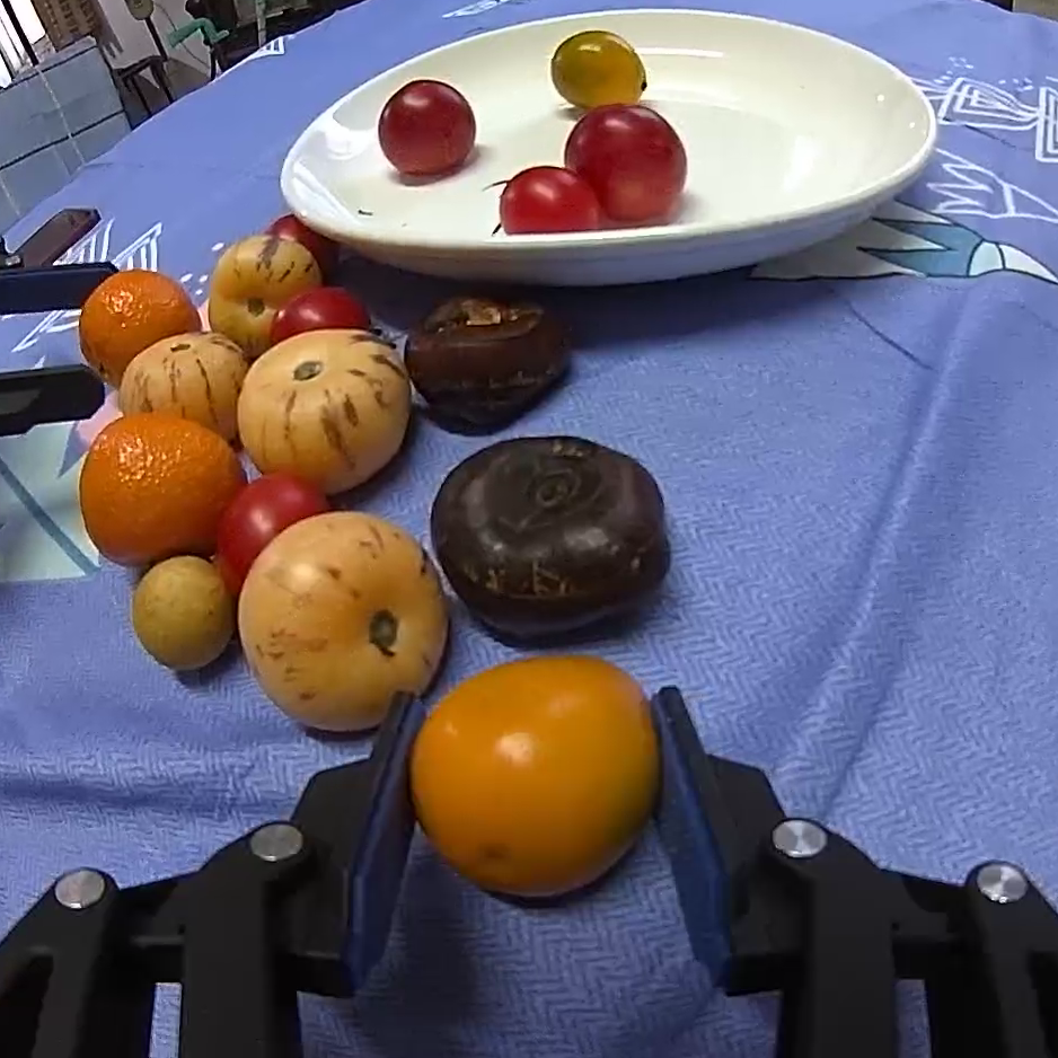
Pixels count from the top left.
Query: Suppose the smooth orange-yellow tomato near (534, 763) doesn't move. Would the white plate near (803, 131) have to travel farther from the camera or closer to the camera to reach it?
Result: closer
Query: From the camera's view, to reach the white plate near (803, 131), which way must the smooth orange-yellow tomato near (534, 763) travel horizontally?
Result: right
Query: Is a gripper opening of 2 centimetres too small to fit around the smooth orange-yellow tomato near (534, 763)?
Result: yes
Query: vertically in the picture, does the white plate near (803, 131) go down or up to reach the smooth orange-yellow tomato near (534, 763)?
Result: down
